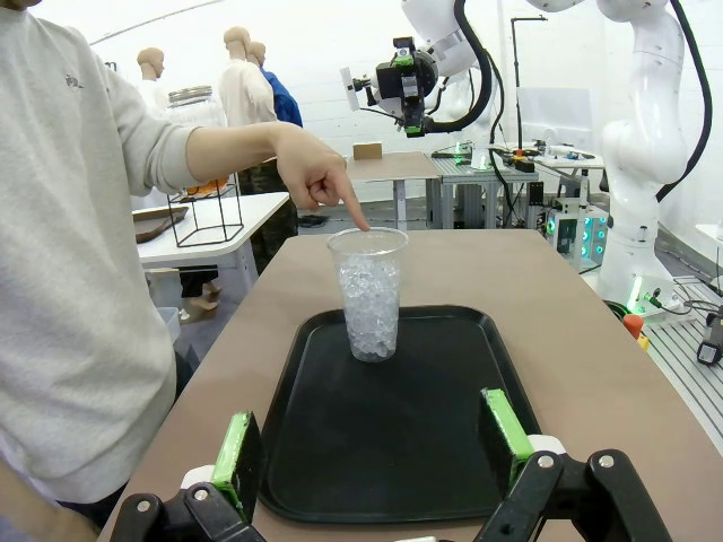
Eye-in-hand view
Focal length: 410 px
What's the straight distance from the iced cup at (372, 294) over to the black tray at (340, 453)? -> 173 mm
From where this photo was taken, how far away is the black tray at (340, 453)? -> 365 mm
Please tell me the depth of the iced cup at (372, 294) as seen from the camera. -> 445 mm
